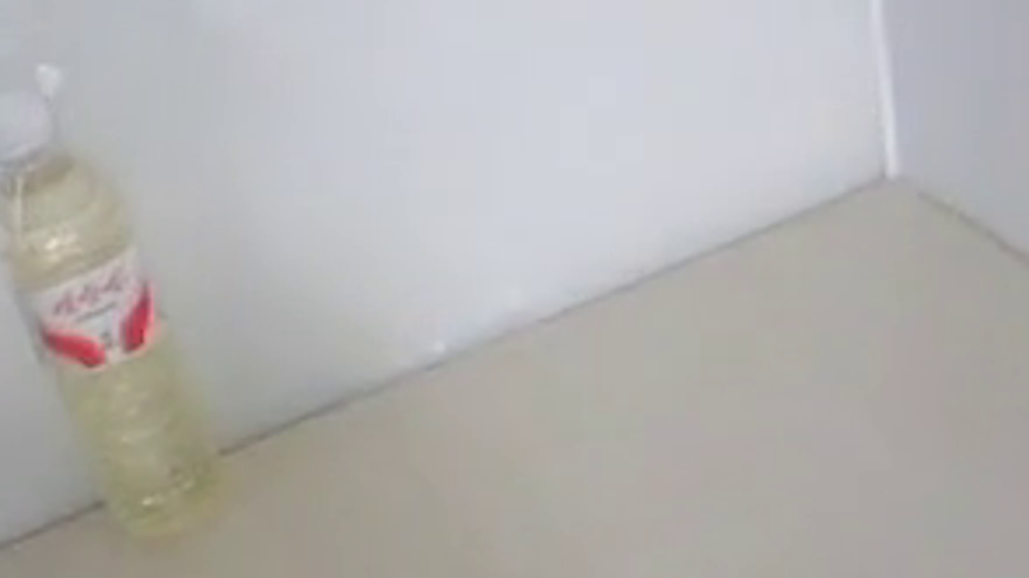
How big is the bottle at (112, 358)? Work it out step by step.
True size ~ 23.3 cm
Opposite edges: (9, 93), (178, 527)
Size in the image = sqrt((178 - 9)**2 + (527 - 93)**2) = 466 px
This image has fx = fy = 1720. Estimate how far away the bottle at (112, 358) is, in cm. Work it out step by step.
Distance from the camera = focal length * true size / size in the image = 1720 * 23.3 / 466 = 86.0 cm
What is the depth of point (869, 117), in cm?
93.9
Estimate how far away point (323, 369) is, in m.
0.929
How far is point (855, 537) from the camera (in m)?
0.758
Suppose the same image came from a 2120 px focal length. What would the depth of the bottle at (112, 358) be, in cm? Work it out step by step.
Distance from the camera = focal length * true size / size in the image = 2120 * 23.3 / 466 = 106.0 cm
